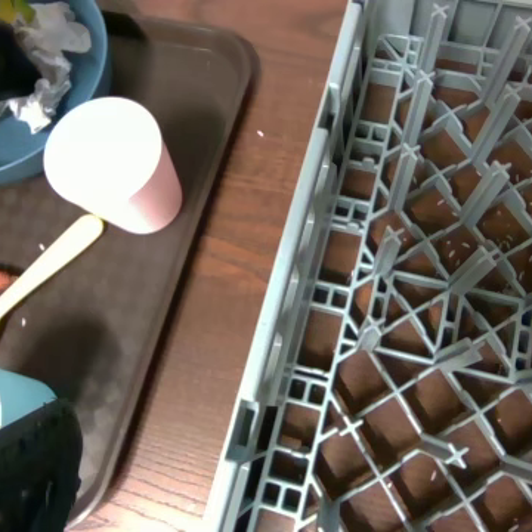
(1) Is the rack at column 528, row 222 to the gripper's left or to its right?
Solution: right
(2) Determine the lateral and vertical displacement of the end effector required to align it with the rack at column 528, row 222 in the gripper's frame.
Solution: 0.161m to the right; 0.044m down
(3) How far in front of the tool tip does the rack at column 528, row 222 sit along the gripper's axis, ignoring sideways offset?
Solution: ~0.254m
